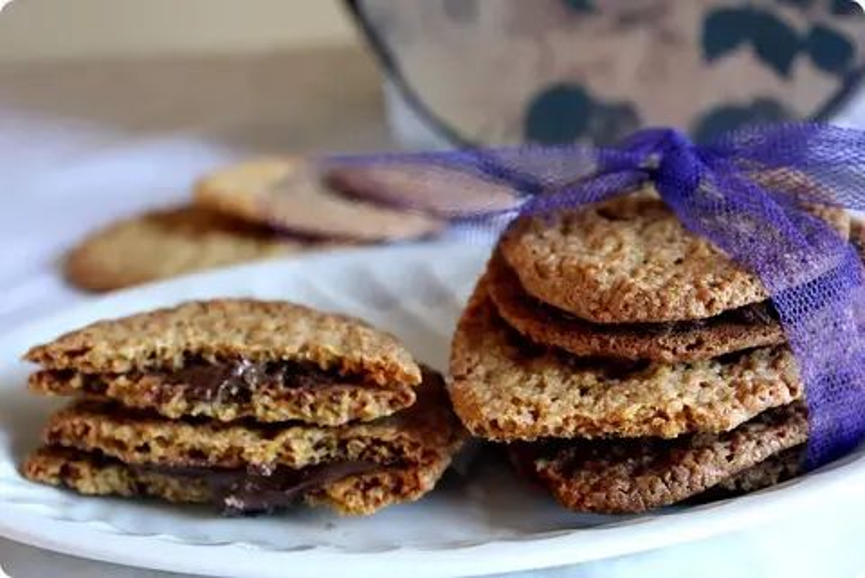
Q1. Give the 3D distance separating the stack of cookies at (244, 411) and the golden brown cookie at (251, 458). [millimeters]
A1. roughly 8 millimeters

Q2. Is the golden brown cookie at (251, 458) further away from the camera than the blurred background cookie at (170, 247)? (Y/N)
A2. N.

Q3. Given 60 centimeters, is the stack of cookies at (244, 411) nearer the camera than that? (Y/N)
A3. Y.

